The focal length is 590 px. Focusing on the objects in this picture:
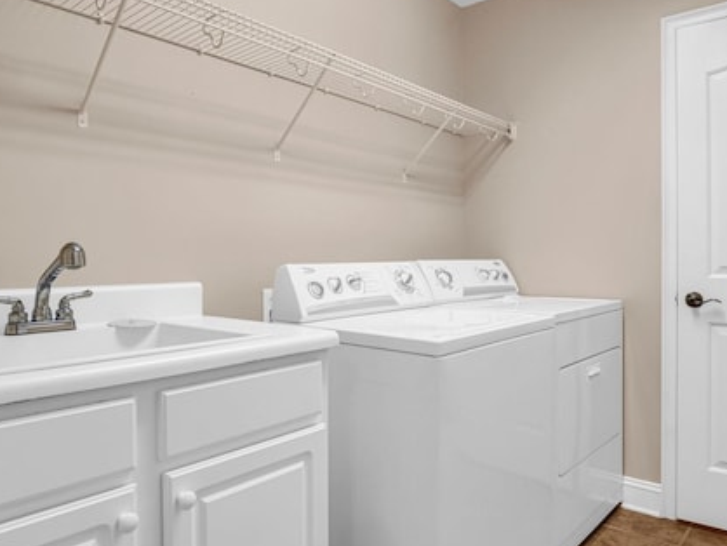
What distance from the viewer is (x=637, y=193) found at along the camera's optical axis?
242 cm

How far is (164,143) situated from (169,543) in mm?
1119

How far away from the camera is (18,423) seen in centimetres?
91

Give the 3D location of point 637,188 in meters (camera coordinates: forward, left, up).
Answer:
(2.42, -1.16, 0.36)

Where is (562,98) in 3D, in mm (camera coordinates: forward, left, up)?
(2626, -913, 800)

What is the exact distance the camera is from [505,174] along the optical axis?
283 cm

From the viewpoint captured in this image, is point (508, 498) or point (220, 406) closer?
point (220, 406)

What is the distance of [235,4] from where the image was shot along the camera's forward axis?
75.2 inches

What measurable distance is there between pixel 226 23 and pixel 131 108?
1.23 ft

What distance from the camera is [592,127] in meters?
2.54

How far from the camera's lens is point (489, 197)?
9.50ft

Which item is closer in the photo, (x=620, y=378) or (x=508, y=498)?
(x=508, y=498)

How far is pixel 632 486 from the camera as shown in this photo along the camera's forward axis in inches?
96.8

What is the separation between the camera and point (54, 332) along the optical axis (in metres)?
1.43

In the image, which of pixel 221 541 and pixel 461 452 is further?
pixel 461 452

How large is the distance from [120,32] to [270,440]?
3.92ft

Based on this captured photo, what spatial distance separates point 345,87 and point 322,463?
58.9 inches

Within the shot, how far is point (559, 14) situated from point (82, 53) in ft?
6.68

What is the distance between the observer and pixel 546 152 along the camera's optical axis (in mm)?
2682

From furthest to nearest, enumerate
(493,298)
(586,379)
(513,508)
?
1. (493,298)
2. (586,379)
3. (513,508)

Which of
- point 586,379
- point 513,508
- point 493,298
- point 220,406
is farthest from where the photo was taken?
point 493,298

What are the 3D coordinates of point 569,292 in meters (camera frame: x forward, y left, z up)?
(2.63, -0.94, -0.09)

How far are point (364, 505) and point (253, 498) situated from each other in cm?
44
